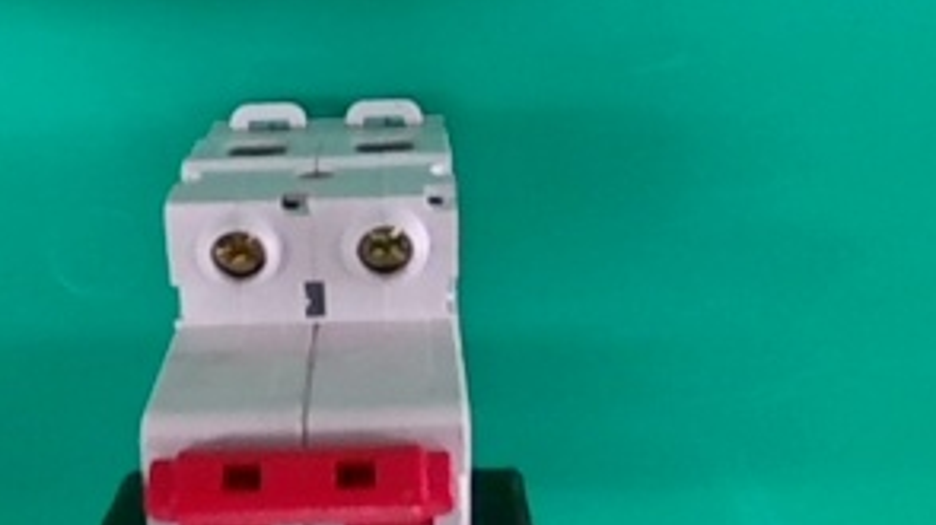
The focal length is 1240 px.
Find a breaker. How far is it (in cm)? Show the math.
Pixel: (307, 434)
Endpoints: (143, 433), (468, 419)
Span in pixels = sqrt((468 - 143)^2 + (433 - 419)^2) = 325 px
Actual span: about 3.5 cm
Depth = focal length * actual span / span in pixels = 1240 * 3.5 / 325 = 13.4 cm
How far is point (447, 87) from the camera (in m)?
0.19
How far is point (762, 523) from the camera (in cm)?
20.9
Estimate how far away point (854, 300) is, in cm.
19.8
